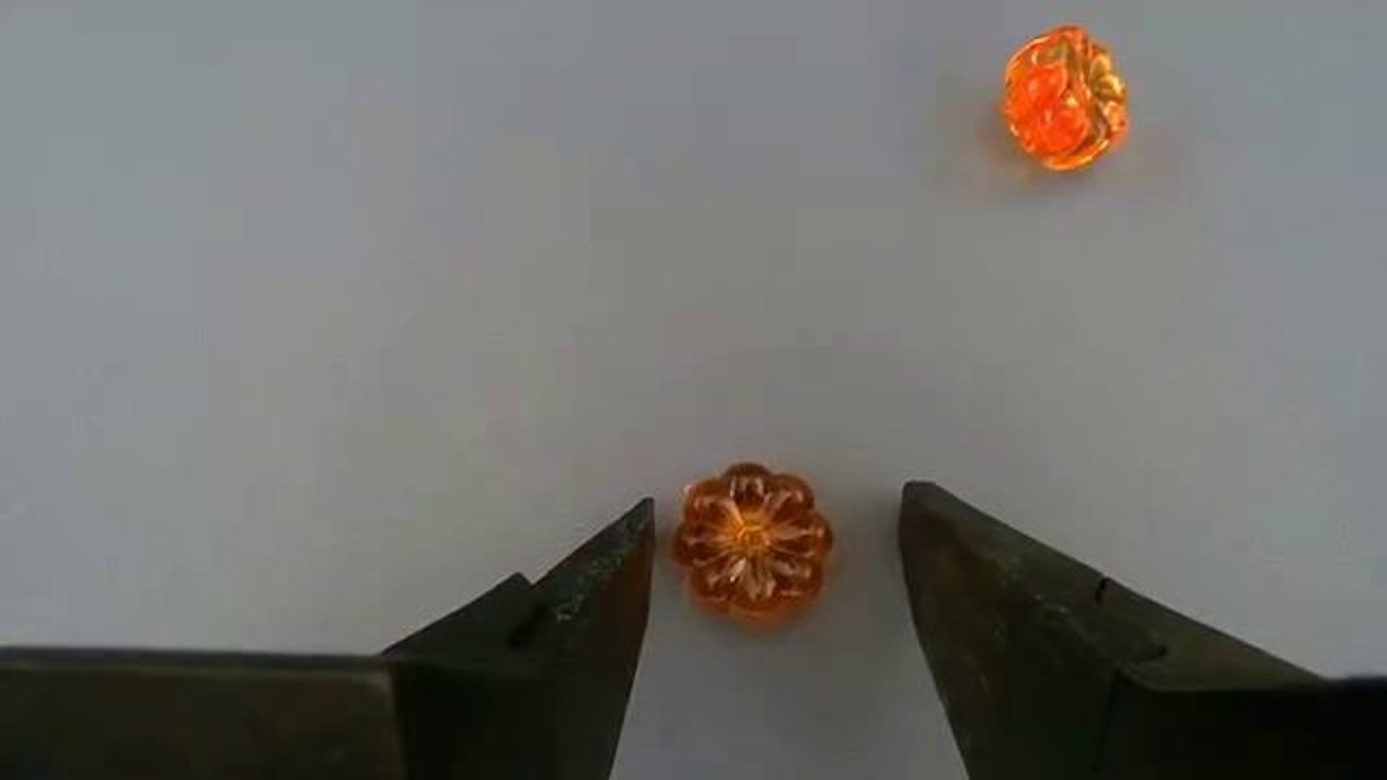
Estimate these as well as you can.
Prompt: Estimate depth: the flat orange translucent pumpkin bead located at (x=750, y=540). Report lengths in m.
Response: about 0.11 meters

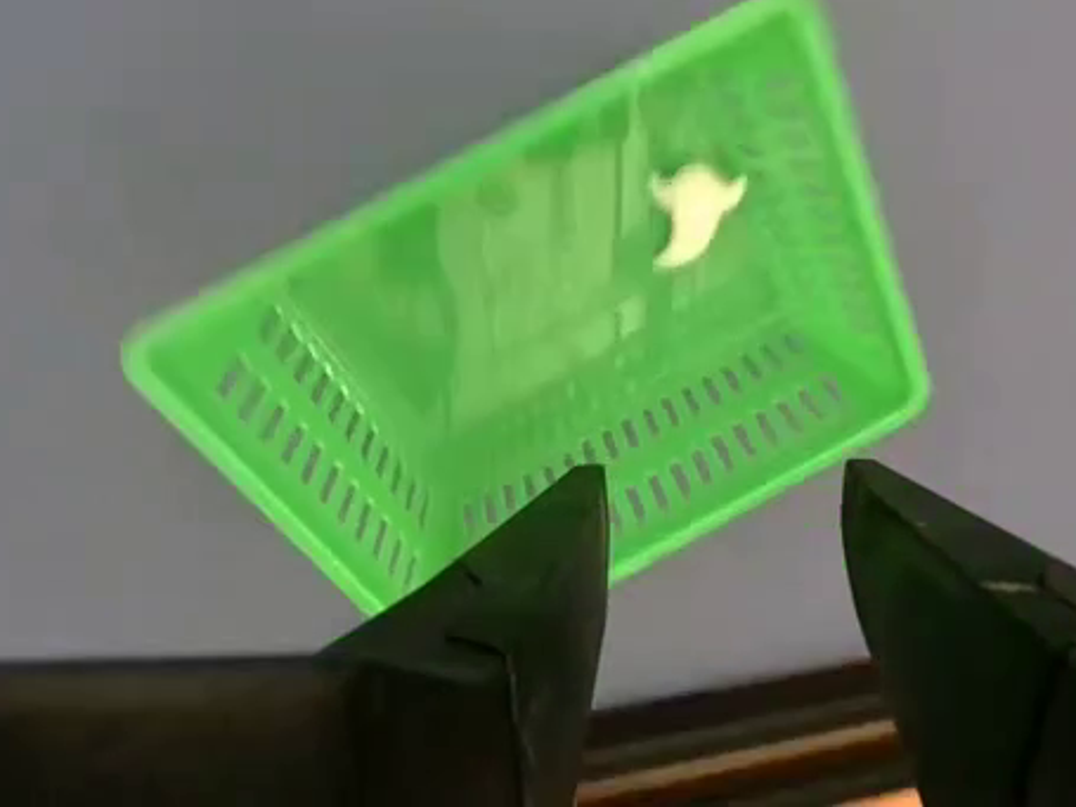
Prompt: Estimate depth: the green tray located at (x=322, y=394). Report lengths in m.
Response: about 0.20 meters

